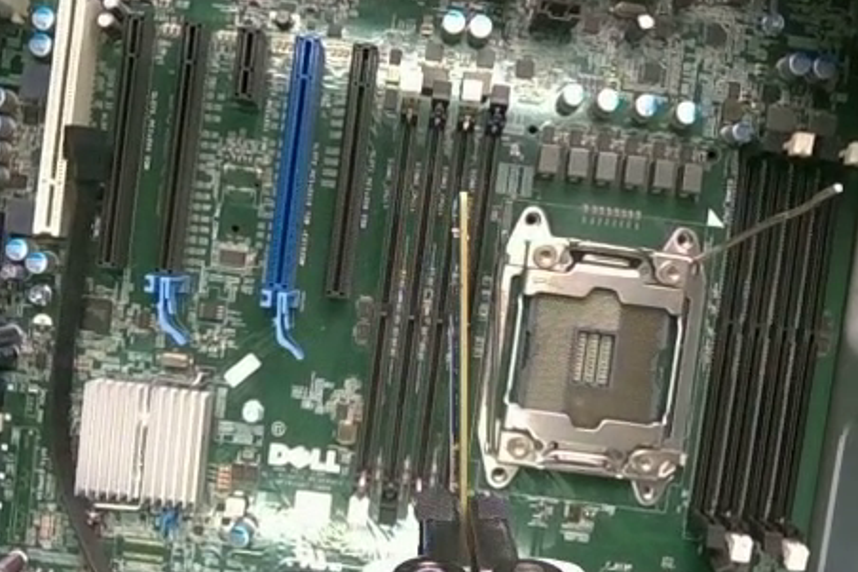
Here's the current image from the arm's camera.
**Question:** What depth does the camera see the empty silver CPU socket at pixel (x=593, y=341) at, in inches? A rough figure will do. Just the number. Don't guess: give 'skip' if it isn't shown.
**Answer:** 11

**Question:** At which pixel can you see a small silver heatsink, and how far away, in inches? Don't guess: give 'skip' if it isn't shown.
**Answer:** (x=145, y=441), 11 inches

